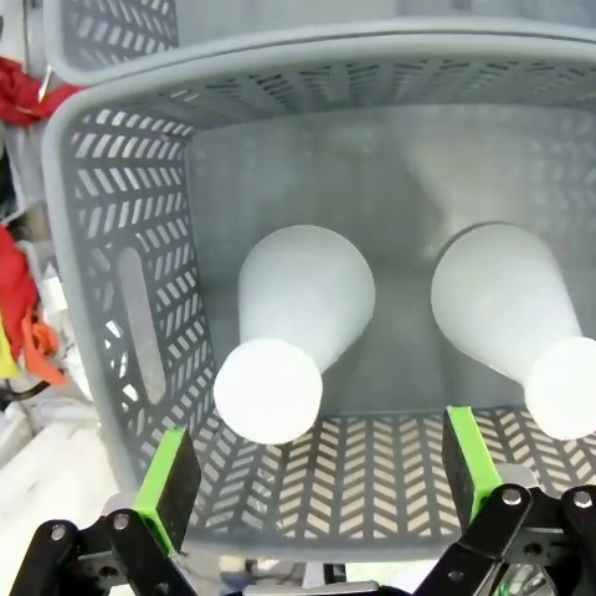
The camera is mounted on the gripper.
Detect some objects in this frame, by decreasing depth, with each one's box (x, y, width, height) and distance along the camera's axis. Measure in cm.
- orange cloth: [21, 312, 45, 74], 119.4 cm
- white bottle: [214, 226, 161, 219], 21.0 cm

